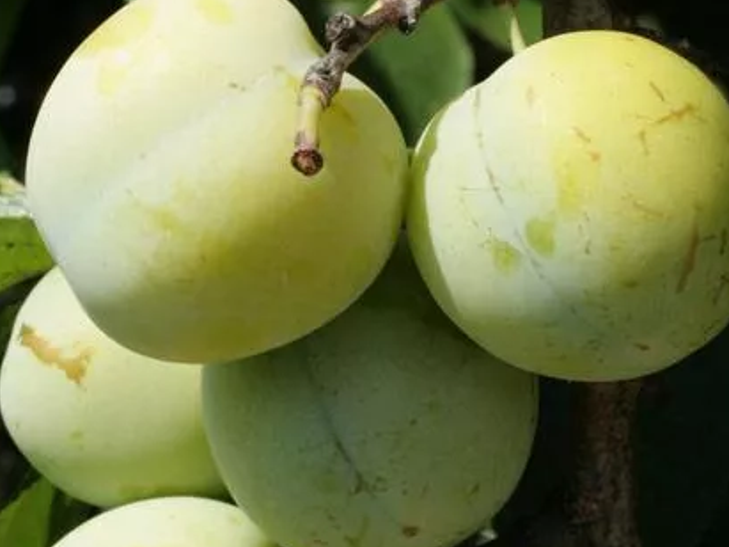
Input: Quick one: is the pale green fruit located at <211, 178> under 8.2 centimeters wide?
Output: yes
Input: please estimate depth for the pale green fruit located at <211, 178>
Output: I'd say 32.6 centimeters.
